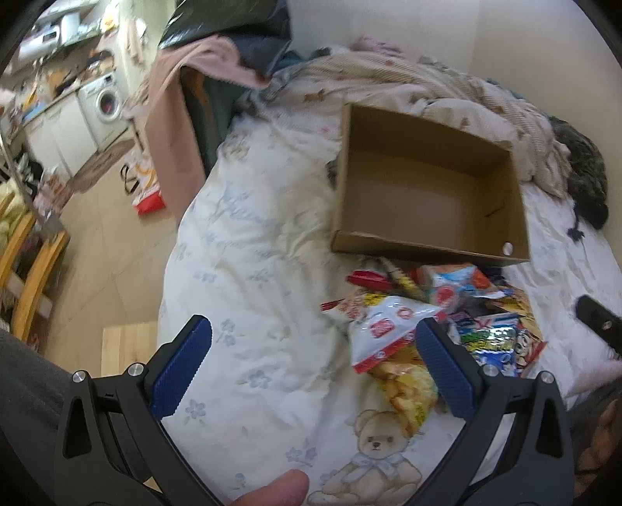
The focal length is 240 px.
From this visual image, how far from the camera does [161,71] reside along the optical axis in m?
0.447

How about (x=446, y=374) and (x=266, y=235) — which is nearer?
(x=446, y=374)

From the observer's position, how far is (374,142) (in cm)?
33.9

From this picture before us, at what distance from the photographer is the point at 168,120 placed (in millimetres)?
435

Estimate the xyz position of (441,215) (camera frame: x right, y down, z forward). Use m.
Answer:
(0.206, -0.053, 0.340)

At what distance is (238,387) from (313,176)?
1.180 feet

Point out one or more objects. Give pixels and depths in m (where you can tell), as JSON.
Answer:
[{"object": "empty cardboard box", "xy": [428, 202], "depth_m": 0.345}, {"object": "washing machine", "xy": [105, 105]}, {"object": "draped chair", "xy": [183, 117], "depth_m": 0.422}, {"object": "yellow packet", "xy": [408, 389], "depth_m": 0.170}]

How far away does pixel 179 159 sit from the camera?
52.1 centimetres

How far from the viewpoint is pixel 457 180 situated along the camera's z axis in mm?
355

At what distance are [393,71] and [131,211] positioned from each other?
4.440ft

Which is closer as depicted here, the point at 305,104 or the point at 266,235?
the point at 266,235

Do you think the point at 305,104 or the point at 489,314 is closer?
the point at 489,314

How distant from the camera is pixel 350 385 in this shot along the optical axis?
21.2cm

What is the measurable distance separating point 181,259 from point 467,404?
350mm

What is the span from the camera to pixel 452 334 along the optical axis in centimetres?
20.4

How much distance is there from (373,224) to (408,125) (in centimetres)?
15.5

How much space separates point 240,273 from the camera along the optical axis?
289mm

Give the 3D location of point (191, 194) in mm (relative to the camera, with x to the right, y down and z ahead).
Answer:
(-354, -160, 621)
